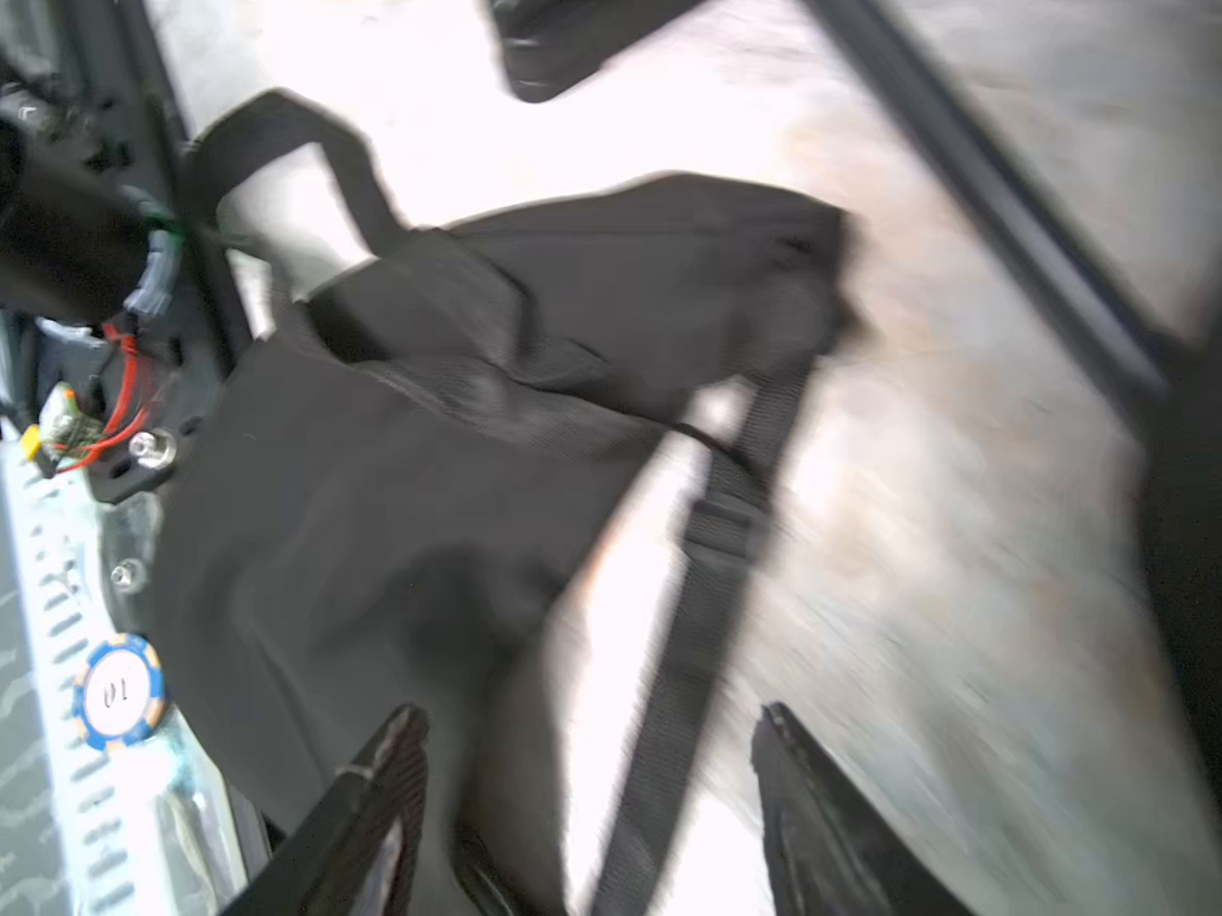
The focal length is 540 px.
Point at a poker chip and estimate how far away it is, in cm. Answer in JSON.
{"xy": [117, 689], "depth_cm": 20.4}
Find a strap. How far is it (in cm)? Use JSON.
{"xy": [723, 531], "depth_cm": 18.5}
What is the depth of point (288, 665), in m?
0.168
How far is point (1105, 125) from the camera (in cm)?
20.4
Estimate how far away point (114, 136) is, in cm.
26.5
